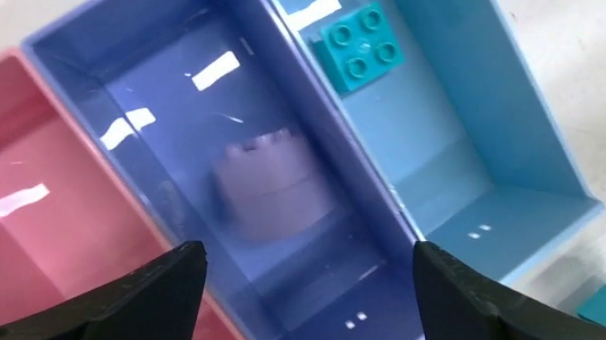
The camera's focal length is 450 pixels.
Suppose the image is mirrored across its vertical midline. Is the purple-blue bin @ [183, 93] then left or right of centre?
Right
Which way should the wrist camera pan, left or right, to bring the purple-blue bin @ [183, 93] to the middle of the image?
Left
If you convert top-origin pixel y to y-up coordinates using y' = height - y, which has the larger y', the teal brick @ [361, 44] or the blurred purple brick @ [265, 187]?
The teal brick
Rotating the picture 90 degrees counterclockwise, which would sit farther left, the blurred purple brick @ [265, 187] or the teal brick @ [361, 44]?
The teal brick
